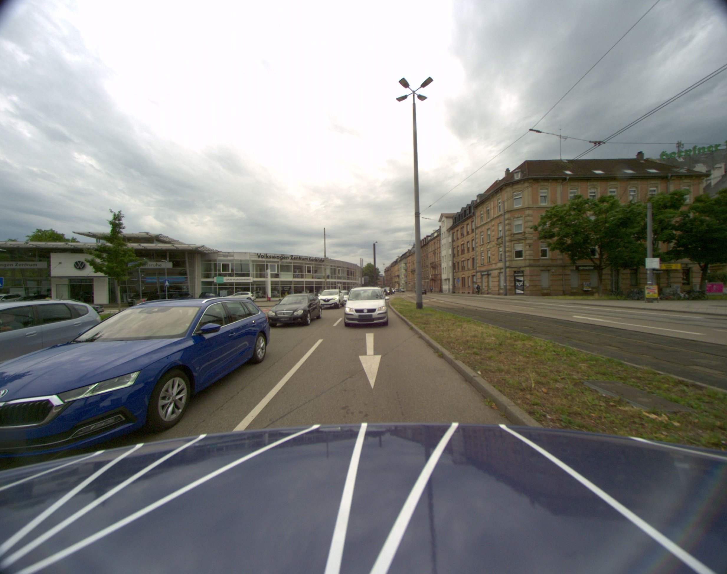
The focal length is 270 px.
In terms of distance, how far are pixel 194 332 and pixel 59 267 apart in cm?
4338

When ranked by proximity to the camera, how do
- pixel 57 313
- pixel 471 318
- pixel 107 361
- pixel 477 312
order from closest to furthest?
pixel 107 361 < pixel 57 313 < pixel 471 318 < pixel 477 312

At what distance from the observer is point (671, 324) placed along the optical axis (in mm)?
10427

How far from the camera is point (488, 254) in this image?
1694 inches

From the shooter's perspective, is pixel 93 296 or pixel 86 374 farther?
pixel 93 296

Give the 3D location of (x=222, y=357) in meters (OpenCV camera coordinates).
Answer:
(-2.21, 1.11, 4.23)

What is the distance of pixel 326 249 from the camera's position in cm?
4816

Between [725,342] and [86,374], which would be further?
[725,342]

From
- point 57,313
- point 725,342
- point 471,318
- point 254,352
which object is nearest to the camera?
point 254,352

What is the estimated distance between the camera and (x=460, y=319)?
1191 cm

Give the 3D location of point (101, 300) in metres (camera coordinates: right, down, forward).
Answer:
(-31.52, 1.58, 32.62)

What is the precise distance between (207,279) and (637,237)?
53322 mm

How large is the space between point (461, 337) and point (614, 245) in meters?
31.8

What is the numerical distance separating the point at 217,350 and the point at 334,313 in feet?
45.5

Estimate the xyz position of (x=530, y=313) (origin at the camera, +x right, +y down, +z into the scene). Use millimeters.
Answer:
(9451, 1483, 15107)

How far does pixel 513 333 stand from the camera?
29.4ft

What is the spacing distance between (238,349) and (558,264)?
40962 mm

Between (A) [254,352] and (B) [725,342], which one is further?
(B) [725,342]

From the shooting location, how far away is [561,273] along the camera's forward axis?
34.8 m

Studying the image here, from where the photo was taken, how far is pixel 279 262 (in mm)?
43701

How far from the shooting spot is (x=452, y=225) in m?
59.1

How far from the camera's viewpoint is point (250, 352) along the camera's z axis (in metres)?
5.25

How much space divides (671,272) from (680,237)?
9.84 metres
